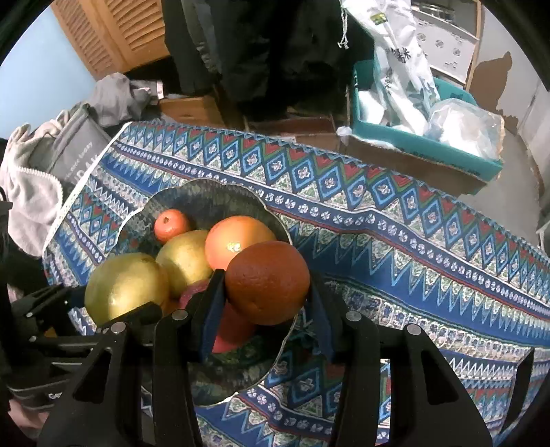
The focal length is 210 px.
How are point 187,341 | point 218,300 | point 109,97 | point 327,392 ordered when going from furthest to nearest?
point 109,97
point 327,392
point 218,300
point 187,341

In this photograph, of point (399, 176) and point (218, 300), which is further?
point (399, 176)

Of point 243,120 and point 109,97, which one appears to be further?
point 243,120

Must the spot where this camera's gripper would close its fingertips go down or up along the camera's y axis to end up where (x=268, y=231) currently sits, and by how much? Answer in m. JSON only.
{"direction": "up", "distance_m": 0.029}

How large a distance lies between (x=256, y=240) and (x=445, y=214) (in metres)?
0.219

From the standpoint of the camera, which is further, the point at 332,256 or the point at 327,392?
the point at 332,256

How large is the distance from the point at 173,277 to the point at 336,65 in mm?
486

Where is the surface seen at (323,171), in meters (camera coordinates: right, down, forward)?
(0.070, -0.061, 0.244)

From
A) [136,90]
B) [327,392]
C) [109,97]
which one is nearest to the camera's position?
[327,392]

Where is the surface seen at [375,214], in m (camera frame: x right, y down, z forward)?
(0.108, -0.008, 0.190)

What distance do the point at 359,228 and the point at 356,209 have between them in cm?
2.9

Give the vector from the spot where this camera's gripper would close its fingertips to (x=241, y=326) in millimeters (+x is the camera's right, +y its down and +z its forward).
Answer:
(-20, 46, 24)

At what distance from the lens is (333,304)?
0.274 feet

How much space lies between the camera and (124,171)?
1.152 ft

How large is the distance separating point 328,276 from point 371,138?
26.3 centimetres

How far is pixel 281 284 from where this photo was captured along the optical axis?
0.095 metres

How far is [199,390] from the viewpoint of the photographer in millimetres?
170

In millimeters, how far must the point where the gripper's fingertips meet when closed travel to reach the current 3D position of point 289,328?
52

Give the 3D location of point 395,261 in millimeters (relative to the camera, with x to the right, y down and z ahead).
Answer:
(126, 38, 176)

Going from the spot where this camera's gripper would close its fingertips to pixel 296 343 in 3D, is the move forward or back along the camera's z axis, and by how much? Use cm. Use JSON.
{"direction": "forward", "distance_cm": 4.4}

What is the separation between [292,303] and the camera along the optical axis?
96 millimetres

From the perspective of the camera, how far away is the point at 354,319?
7.1 cm

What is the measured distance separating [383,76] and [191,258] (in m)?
0.438

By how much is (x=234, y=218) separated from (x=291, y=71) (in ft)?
1.483

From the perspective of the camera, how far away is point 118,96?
529 millimetres

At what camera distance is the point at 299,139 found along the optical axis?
0.570 metres

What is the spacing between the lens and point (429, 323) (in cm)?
15.3
